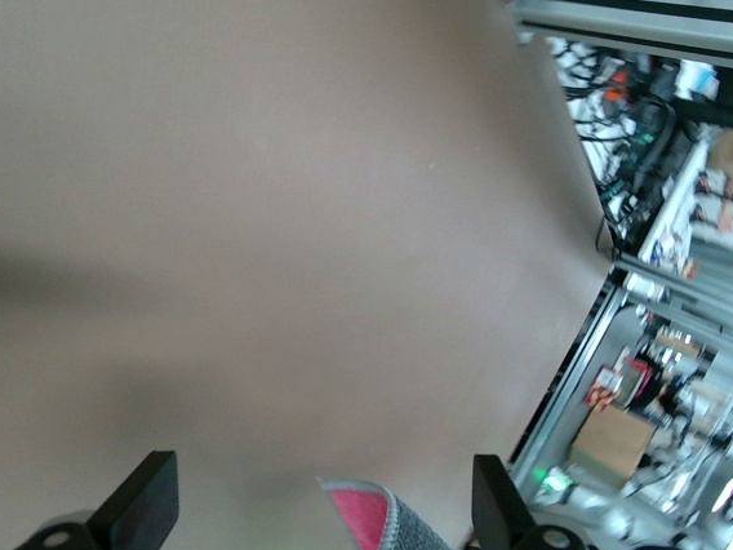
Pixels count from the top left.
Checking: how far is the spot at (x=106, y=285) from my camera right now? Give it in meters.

I'd estimate 0.291 meters.

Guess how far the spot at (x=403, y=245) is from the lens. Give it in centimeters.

About 53.2 centimeters.

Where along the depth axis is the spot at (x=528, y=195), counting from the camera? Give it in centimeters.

It's about 75.2 centimeters away.

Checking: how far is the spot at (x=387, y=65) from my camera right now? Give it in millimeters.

I'd estimate 397 millimeters.

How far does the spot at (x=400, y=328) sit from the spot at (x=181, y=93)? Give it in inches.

Looks like 15.7 inches.

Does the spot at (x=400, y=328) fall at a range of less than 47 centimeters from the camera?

no

